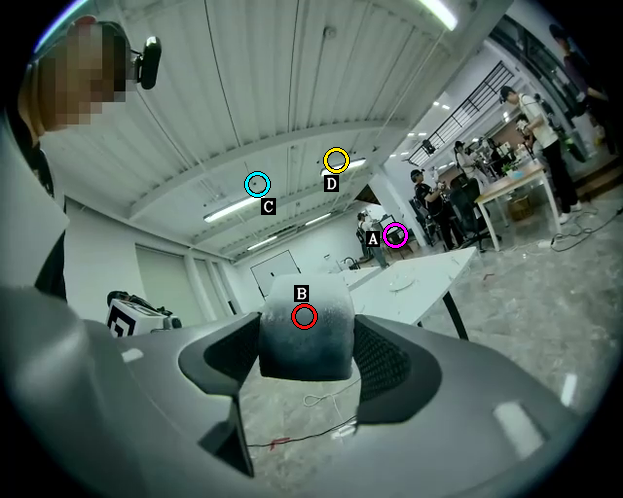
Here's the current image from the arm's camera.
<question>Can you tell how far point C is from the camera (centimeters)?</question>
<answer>269</answer>
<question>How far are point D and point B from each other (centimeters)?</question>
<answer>373</answer>
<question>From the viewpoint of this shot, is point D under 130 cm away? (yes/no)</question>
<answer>No.</answer>
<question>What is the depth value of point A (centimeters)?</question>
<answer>466</answer>
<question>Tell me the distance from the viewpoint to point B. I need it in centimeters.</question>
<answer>10</answer>
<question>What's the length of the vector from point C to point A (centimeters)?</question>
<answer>453</answer>
